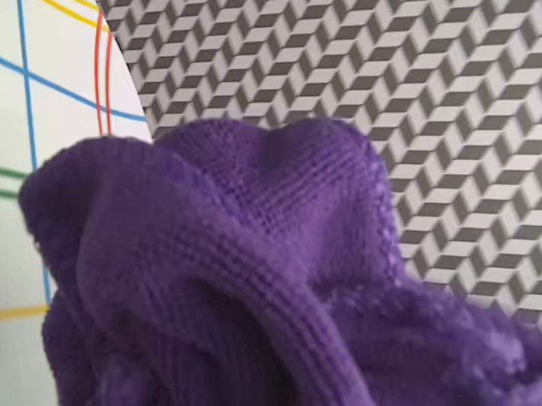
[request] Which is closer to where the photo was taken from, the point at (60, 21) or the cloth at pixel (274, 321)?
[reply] The cloth at pixel (274, 321).
